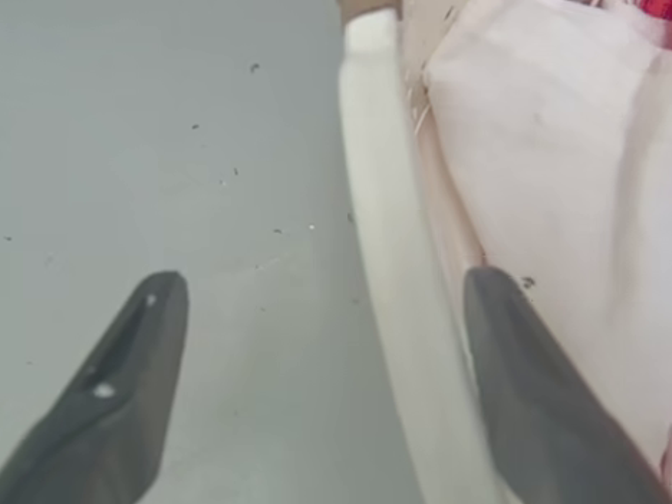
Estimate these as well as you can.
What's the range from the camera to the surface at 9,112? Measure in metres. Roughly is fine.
0.30 m
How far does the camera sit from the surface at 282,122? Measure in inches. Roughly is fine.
11 in
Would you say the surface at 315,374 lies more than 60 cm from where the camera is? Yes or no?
no
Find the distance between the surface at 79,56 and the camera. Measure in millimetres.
298 mm
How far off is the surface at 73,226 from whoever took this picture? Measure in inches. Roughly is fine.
11 in
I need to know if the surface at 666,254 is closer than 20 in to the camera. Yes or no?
yes
